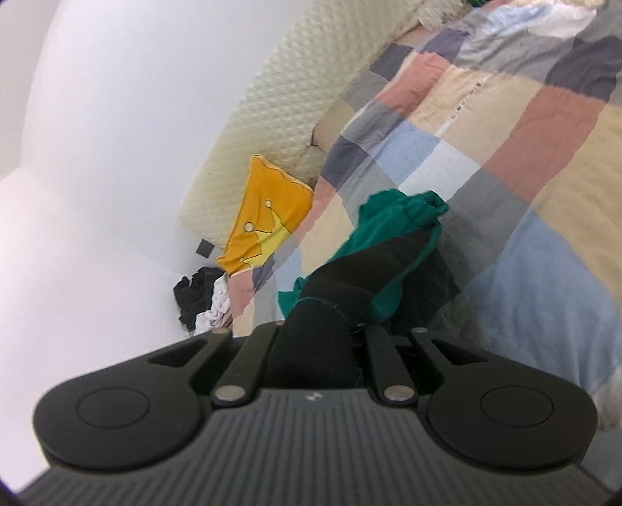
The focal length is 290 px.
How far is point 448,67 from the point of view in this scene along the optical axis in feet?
2.283

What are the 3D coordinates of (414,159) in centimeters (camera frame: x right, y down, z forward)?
(25.2, -20.6, 69.1)

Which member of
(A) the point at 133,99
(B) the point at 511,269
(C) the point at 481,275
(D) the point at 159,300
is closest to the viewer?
(B) the point at 511,269

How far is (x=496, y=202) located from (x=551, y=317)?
0.738 ft

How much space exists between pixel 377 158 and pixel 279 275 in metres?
0.551

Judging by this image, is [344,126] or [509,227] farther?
[344,126]

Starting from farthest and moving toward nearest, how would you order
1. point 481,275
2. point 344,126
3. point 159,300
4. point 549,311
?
point 159,300 → point 344,126 → point 481,275 → point 549,311

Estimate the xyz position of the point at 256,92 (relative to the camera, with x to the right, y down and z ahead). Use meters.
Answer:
(-0.263, -0.654, 1.152)

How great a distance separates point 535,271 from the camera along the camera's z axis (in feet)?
0.882

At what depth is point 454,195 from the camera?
497 millimetres

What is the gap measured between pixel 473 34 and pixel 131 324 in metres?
2.042

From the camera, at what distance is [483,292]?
0.338 meters

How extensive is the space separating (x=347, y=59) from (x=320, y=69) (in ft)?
0.412

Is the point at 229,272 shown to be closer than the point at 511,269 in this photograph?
No

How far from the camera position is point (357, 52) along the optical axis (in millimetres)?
1016

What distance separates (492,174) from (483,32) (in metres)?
0.569

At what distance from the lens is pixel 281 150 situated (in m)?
1.270

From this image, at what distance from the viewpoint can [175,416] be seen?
1.79 inches

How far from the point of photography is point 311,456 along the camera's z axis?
0.040 meters

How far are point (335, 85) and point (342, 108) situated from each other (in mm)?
130

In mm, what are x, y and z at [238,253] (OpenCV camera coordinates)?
(-386, 65, 1411)

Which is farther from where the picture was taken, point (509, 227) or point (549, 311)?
point (509, 227)

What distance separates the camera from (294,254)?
1.048 m
